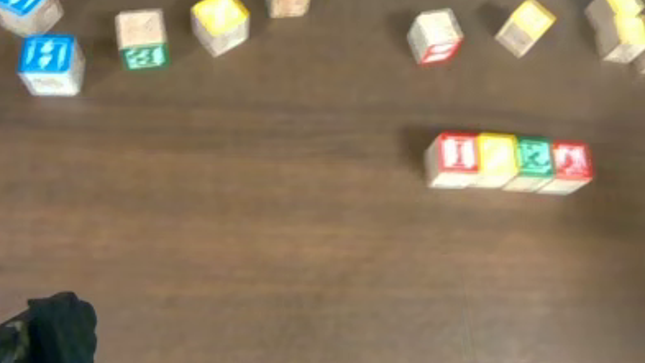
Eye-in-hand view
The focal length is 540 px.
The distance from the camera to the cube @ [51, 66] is 0.355 metres.
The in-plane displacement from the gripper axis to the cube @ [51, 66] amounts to 0.205 metres to the left and 0.046 metres down.
